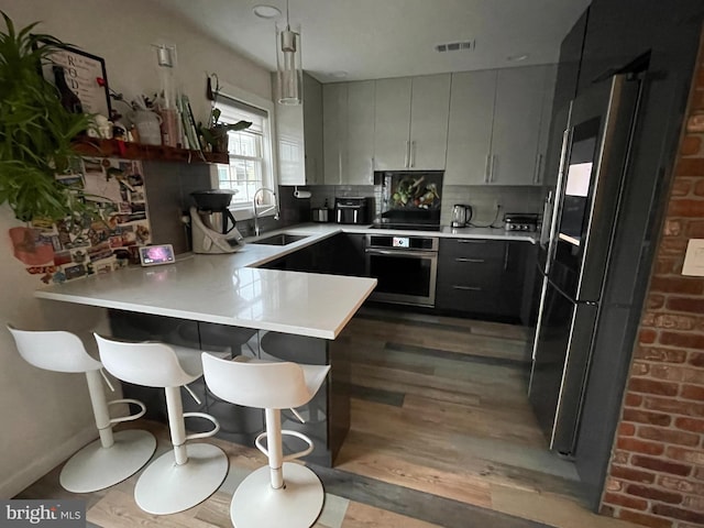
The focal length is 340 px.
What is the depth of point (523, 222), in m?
3.328
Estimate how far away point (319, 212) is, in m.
4.000
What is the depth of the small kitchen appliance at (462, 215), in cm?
359.0
